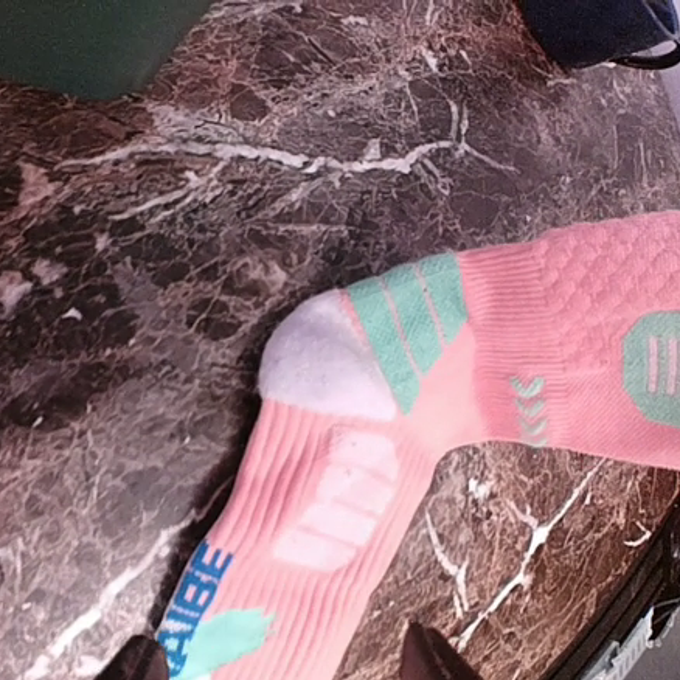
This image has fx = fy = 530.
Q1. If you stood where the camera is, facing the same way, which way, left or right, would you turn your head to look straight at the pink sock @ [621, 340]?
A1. Right.

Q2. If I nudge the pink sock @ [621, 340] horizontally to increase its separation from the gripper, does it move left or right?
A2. Right.

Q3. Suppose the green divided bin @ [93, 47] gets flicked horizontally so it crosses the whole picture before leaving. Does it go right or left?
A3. Right.

